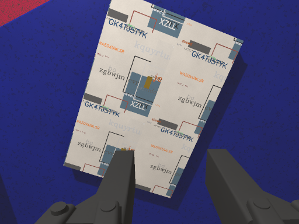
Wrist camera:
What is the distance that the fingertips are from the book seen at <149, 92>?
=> 16 cm
